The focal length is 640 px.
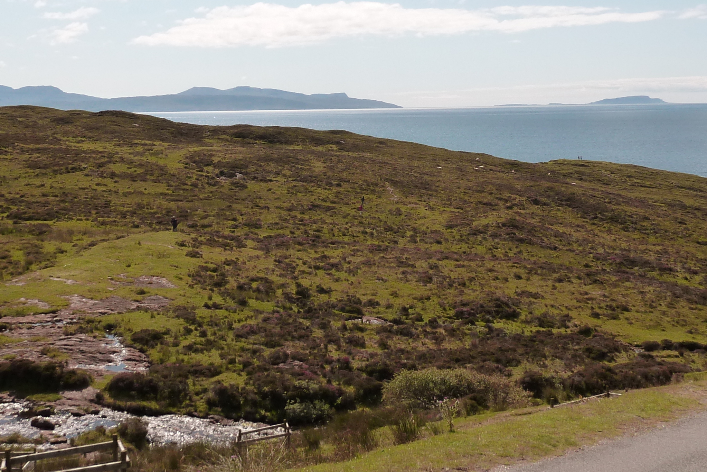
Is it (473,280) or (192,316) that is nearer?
(192,316)

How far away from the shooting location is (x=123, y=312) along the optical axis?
3796 cm

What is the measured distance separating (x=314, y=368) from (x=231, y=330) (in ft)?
21.6

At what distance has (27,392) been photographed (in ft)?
92.8

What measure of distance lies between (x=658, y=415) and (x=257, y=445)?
44.2 ft

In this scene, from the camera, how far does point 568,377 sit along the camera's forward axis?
114 ft

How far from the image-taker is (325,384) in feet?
104

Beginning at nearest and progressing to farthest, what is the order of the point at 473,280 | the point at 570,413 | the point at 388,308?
the point at 570,413 < the point at 388,308 < the point at 473,280

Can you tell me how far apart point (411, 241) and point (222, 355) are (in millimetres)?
38483

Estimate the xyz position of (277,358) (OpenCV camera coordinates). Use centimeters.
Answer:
(-408, 643, 3439)

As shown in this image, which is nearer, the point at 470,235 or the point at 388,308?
the point at 388,308

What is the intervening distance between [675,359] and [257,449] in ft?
104

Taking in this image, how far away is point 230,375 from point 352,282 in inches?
799

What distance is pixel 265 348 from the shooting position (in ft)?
118

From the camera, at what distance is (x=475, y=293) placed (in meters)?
51.3

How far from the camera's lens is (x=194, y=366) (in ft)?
105

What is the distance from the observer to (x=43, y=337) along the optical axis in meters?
33.4

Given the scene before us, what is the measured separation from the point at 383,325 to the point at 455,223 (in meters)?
37.3

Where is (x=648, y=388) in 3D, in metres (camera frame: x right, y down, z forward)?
(12.39, 6.35, 27.87)

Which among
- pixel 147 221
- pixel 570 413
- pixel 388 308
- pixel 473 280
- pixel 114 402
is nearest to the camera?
pixel 570 413

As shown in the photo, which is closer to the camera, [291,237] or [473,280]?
[473,280]

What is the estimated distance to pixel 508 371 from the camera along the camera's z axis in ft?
119

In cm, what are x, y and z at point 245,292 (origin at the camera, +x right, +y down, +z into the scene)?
(-762, 392, 4506)
